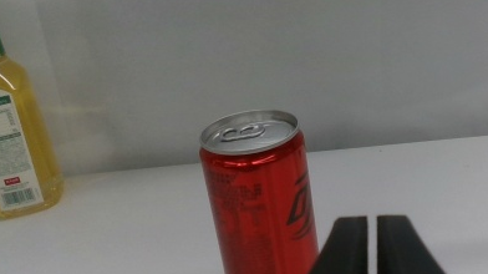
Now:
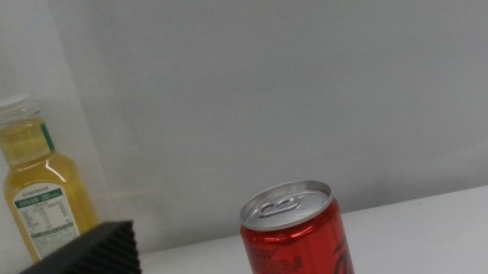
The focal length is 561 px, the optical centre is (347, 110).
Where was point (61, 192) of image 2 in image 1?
[9, 100]
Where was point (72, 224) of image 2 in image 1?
[20, 135]
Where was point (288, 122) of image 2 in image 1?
[256, 54]
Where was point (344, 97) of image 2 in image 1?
[316, 35]
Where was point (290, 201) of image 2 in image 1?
[254, 128]
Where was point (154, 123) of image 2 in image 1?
[114, 40]
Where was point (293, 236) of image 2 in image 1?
[254, 162]
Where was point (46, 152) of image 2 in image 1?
out of view
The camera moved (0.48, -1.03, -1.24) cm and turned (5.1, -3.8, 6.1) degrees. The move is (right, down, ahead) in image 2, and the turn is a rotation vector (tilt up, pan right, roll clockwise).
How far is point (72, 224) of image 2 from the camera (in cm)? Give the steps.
Match in image 1: (20, 135)
Lens distortion: small
Corrected for the turn = (20, 135) rotated by (-5.1, 3.8, -6.1) degrees = (72, 215)
Shift in y = 215 − 224 = -9 px, too small to triangulate
Depth ≈ 55.4 cm
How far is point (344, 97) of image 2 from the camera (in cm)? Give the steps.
Match in image 1: (316, 35)
Lens distortion: small
Corrected for the turn = (316, 35) rotated by (-5.1, 3.8, -6.1) degrees = (348, 87)
Shift in y = 87 − 97 = -10 px
Pixels from centre = 87 − 110 = -23 px
Depth = (focal length × move down − pixels from centre × move ahead) / shift = (561 × (-1.03) − (-23) × (-1.24)) / (-10) = (-577.83 − 28.52) / (-10) = -606.35 / (-10) = 60.6 cm
